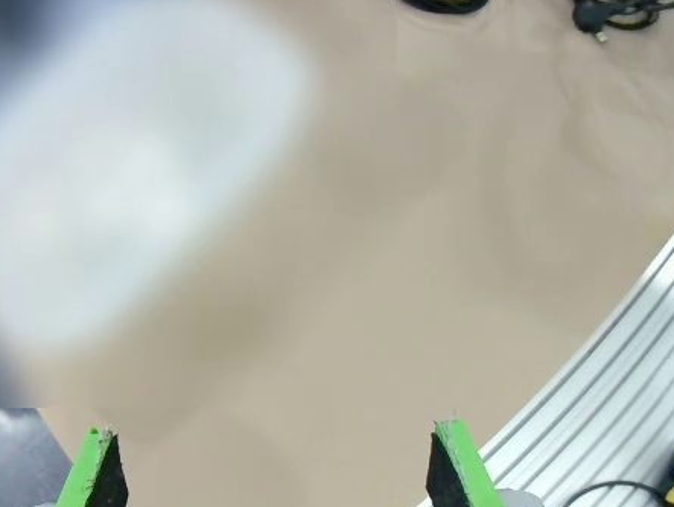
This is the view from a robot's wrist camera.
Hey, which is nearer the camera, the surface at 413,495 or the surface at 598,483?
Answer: the surface at 413,495
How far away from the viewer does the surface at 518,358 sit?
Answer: 488 mm
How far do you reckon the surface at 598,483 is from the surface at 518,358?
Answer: 264 mm
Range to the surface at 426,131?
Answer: 550 mm
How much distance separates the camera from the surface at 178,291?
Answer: 496 mm
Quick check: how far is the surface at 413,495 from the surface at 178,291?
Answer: 283 mm
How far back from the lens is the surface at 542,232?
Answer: 523 mm
